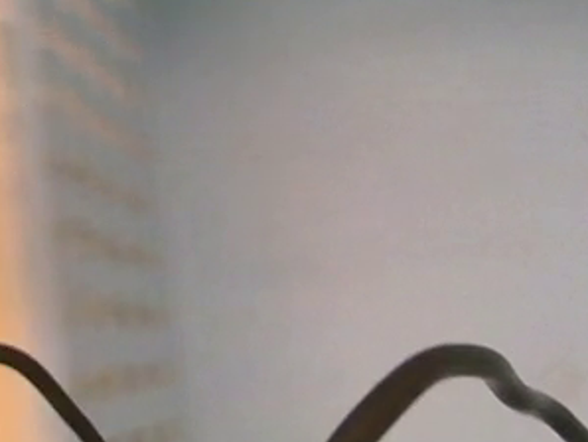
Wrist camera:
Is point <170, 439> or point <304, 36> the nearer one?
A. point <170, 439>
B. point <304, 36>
A. point <170, 439>
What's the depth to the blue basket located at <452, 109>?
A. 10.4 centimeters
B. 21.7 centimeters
B. 21.7 centimeters
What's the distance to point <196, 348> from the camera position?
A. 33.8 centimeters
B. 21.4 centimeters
B. 21.4 centimeters
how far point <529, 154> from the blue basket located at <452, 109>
2.3 centimeters
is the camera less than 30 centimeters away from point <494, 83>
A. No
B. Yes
B. Yes
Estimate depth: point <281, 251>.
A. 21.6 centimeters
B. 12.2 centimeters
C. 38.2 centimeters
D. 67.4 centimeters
A. 21.6 centimeters
